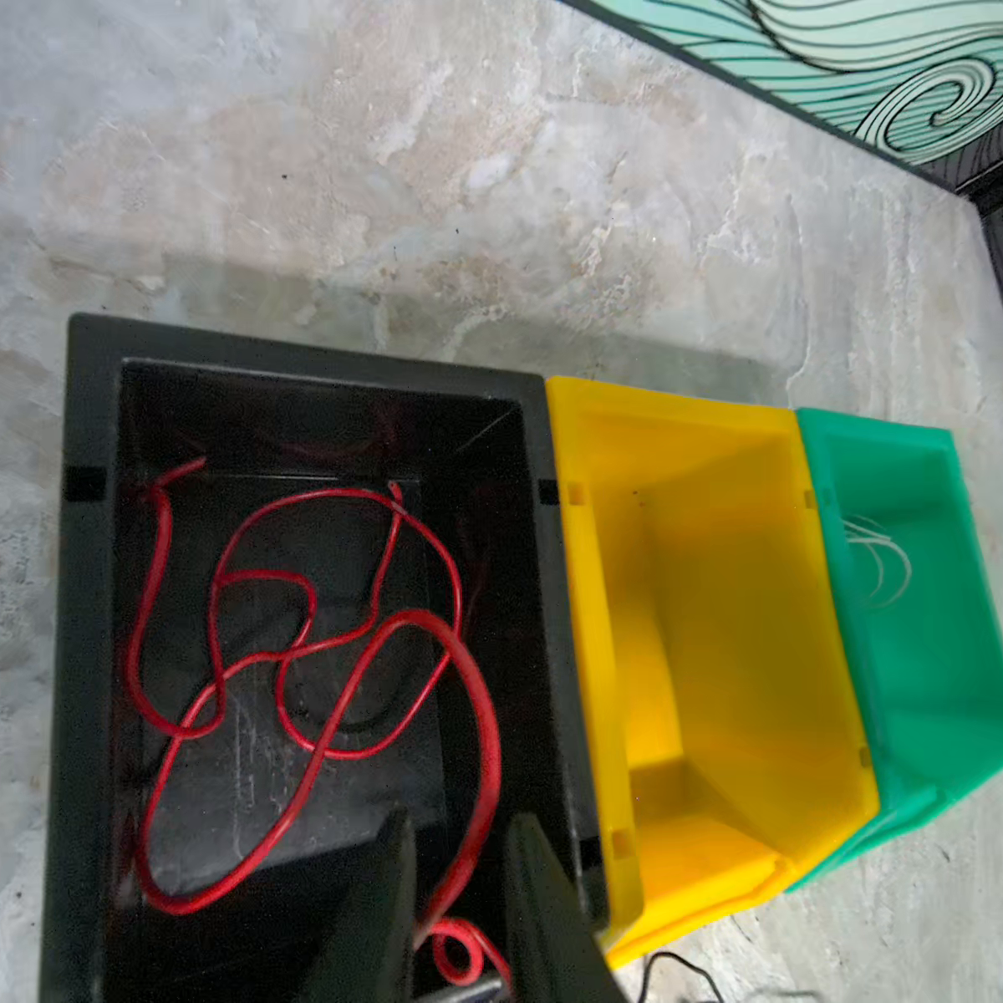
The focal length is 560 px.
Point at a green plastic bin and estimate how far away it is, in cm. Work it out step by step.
Position in the image: (923, 642)
Endpoints: (913, 426), (913, 828)
Span in the image = 828 - 426 = 402 px
Real span ~ 18.2 cm
Distance = focal length * real span / span in the image = 560 * 18.2 / 402 = 25.4 cm
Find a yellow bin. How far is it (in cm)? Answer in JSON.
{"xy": [733, 775], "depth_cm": 23.2}
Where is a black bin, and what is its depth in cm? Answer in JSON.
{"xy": [293, 415], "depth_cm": 15.5}
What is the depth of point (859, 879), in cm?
30.0
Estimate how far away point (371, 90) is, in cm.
26.1
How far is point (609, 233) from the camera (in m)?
0.314
